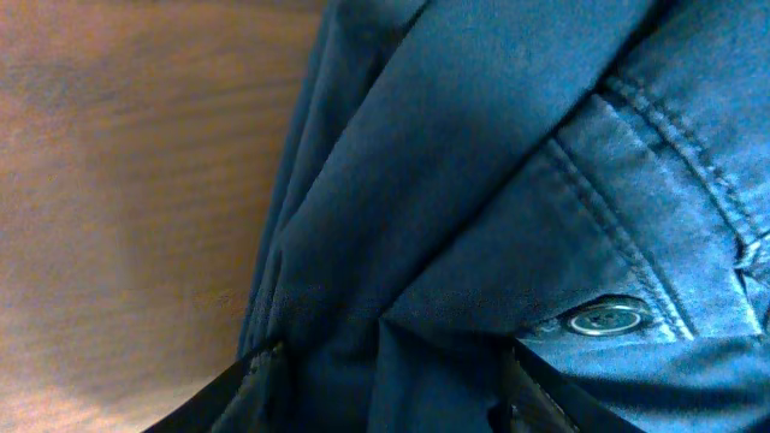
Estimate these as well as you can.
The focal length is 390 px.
To line the gripper up with the navy cloth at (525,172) in its own frame, it must move 1.6 inches up.
For the fingers to line up with the navy cloth, the hand should shift 1.3 inches to the right.
Moving straight along its axis, the tool tip reaches the level of the navy cloth after 0.7 inches.
